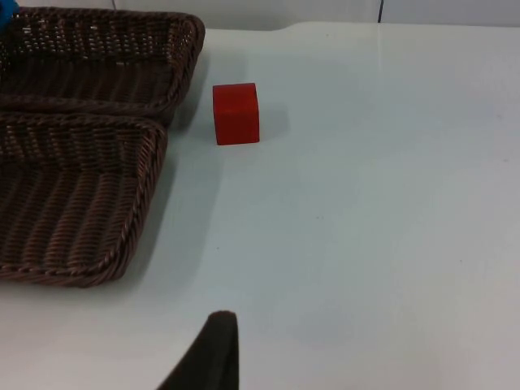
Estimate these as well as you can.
Is the red cube at (236, 101) too wide for a parallel gripper with a 20 millimetres stroke? True or false?
True.
To reach the red cube at (236, 101), which way would the basket at (80, 174) need to slide across the image, right or left?
Right.
If someone slid the red cube at (236, 101) over to the basket at (80, 174), would it travel up or down in the frame?
Down.
